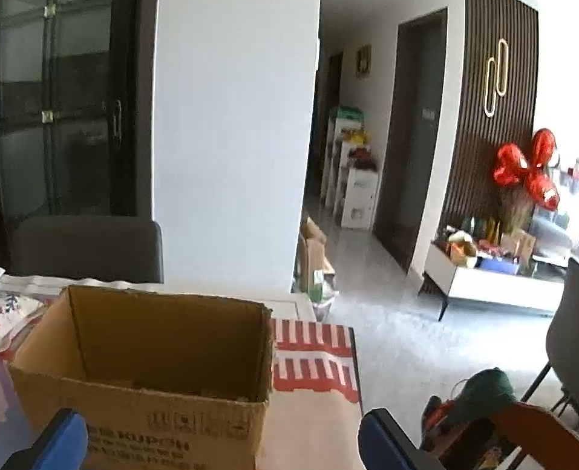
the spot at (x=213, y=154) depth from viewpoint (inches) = 54.3
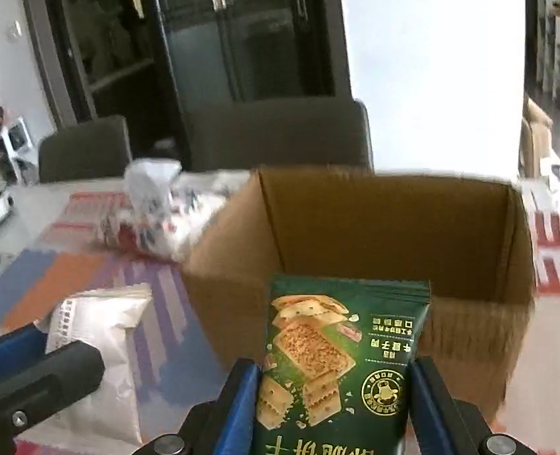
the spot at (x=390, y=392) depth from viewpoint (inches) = 3.9
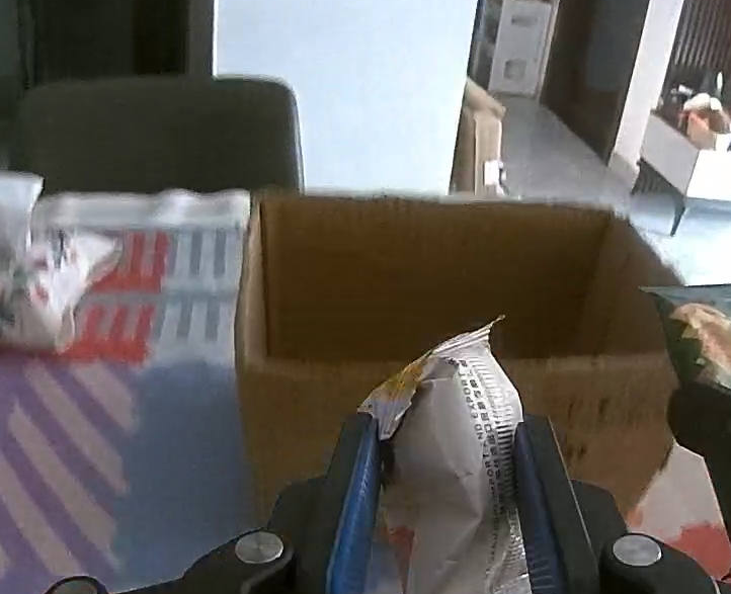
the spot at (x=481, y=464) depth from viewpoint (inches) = 4.5
